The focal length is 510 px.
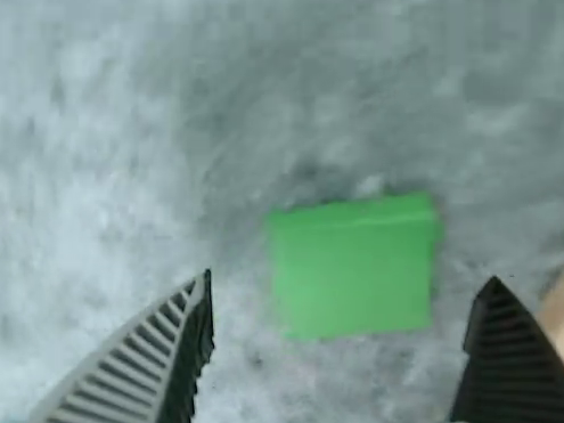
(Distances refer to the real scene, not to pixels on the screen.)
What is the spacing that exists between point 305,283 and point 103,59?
64mm

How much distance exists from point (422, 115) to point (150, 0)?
0.187ft

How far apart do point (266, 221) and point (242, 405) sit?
2.59 inches

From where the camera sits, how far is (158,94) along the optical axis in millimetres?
101

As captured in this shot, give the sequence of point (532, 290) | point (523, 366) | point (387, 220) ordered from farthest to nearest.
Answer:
point (532, 290)
point (387, 220)
point (523, 366)

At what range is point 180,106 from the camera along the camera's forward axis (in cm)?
10.2

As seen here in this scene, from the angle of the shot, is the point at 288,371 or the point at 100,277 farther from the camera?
the point at 288,371

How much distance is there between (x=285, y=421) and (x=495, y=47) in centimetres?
11.8

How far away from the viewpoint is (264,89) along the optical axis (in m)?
0.102

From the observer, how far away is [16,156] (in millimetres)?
105

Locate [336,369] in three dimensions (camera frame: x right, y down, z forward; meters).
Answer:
(0.016, 0.045, 0.146)

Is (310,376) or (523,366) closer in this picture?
(523,366)

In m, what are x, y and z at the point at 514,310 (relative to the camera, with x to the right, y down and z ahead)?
(0.047, 0.020, 0.106)

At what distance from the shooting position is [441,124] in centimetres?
10.8

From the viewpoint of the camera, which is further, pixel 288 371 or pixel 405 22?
pixel 288 371

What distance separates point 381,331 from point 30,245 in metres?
0.091

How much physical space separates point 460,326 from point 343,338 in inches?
1.24

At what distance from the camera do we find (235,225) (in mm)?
117

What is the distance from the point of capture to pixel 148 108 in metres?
0.102

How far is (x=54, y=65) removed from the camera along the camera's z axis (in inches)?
3.81

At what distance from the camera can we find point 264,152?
109 millimetres

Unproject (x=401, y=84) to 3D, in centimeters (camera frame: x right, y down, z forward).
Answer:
(2.4, -2.5, 10.4)

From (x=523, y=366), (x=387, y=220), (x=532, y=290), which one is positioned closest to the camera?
(x=523, y=366)
